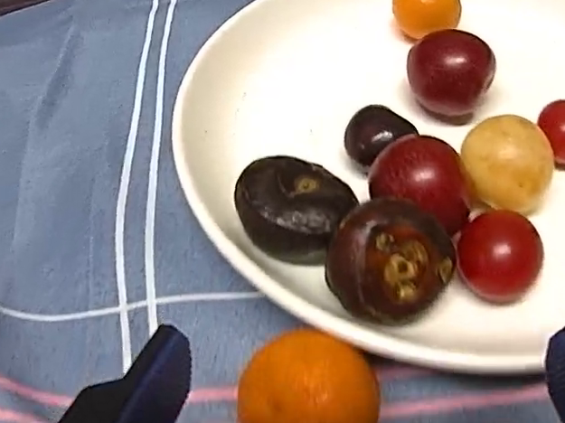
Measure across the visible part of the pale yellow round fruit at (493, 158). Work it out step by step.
Real size ≈ 3.7 cm
Edges: (461, 148), (551, 178)
Size in pixels = √((551 - 461)² + (178 - 148)²) = 95 px
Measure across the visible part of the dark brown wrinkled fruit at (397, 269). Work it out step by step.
Real size ≈ 4.0 cm
Edges: (339, 226), (437, 299)
Size in pixels = √((437 - 339)² + (299 - 226)²) = 122 px
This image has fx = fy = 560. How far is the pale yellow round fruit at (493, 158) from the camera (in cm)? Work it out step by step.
Distance = focal length · real size / size in pixels = 560 · 3.7 / 95 = 21.8 cm
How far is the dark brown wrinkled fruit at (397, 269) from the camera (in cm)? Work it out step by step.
Distance = focal length · real size / size in pixels = 560 · 4.0 / 122 = 18.4 cm
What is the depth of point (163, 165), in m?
0.247
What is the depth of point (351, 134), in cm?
22.9
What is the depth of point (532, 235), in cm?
18.8
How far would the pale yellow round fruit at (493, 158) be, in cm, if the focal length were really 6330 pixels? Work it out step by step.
Distance = focal length · real size / size in pixels = 6330 · 3.7 / 95 = 246.5 cm
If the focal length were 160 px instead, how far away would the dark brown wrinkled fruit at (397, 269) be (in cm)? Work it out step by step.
Distance = focal length · real size / size in pixels = 160 · 4.0 / 122 = 5.2 cm
